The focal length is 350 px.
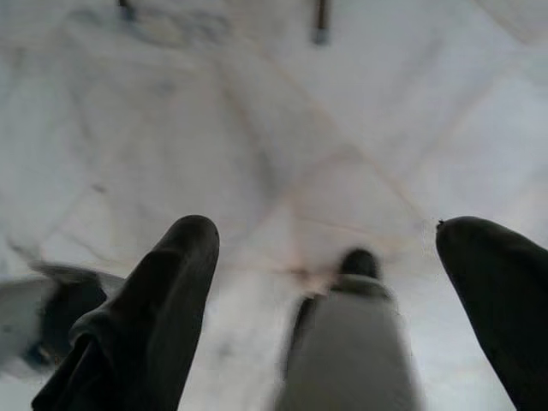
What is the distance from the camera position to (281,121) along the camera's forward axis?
1.958 feet

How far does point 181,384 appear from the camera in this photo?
0.247 ft

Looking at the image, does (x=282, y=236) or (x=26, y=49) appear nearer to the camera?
(x=282, y=236)

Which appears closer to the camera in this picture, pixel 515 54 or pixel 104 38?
pixel 515 54

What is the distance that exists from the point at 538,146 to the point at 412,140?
17.8 cm

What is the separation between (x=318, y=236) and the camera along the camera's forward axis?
58.8 cm

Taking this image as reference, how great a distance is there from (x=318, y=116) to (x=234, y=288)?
336mm

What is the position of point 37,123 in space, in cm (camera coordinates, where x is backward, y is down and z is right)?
(-83.9, -18.3, -57.3)

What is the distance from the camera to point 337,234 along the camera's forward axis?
58.1 centimetres

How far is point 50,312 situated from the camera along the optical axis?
11.97 inches

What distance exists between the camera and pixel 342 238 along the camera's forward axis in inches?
22.79

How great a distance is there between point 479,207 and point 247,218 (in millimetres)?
376

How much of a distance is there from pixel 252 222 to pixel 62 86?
1.985 ft

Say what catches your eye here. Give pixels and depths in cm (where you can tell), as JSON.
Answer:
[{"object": "dark table leg", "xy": [319, 24], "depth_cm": 54.9}, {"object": "grey robot leg", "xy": [346, 350]}]

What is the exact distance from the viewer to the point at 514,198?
52.2 centimetres

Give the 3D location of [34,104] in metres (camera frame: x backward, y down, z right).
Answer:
(-0.842, -0.231, -0.581)

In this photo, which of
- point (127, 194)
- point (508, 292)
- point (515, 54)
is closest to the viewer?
point (508, 292)

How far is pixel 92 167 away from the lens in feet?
2.651
